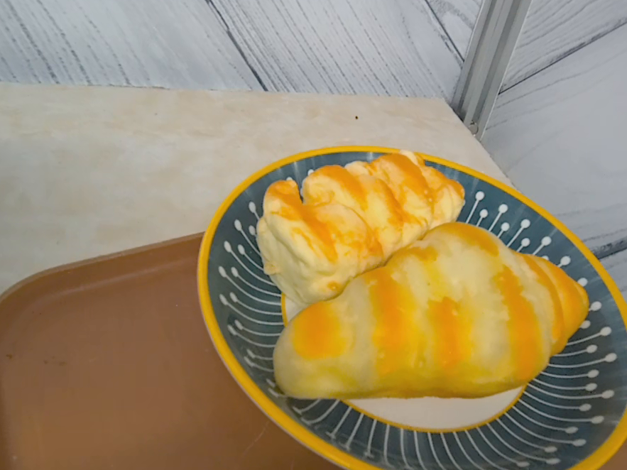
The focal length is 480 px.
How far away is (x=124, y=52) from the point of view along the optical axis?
15.39 inches

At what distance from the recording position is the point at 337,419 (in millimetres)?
180

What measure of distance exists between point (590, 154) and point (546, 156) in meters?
0.04

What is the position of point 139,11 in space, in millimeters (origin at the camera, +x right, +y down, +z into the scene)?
(-128, -156, 377)

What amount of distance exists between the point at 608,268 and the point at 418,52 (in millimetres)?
239

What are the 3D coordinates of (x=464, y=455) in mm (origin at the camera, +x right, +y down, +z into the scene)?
(57, 77, 173)

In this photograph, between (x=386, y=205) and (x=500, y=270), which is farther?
(x=386, y=205)

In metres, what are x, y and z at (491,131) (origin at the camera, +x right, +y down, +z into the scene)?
(0.183, -0.097, 0.476)

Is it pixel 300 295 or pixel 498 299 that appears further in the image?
pixel 300 295

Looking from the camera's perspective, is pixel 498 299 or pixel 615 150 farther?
pixel 615 150

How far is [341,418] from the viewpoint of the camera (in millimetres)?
181

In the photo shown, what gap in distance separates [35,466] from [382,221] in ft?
0.52

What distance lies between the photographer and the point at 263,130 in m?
0.38

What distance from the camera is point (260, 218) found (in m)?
0.23

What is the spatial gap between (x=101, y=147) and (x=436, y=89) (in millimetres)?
300

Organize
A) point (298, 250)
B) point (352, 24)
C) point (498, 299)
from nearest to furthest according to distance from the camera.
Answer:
point (498, 299), point (298, 250), point (352, 24)

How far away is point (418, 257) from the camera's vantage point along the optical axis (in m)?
0.19

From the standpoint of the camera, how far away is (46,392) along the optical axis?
0.19 metres

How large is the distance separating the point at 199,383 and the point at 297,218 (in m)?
0.08

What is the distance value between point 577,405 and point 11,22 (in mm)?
421

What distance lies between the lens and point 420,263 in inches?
7.41

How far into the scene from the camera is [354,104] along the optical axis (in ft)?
1.41

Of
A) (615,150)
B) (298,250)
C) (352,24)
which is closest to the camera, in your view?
(298,250)
